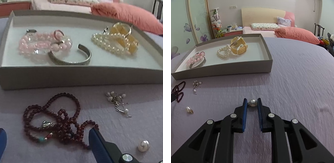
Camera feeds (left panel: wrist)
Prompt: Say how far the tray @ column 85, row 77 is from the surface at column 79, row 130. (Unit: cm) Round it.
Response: 6 cm

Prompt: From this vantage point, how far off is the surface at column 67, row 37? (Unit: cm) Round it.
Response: 24 cm

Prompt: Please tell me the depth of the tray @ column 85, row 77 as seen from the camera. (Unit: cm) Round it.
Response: 17 cm

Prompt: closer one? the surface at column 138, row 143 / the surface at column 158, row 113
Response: the surface at column 138, row 143

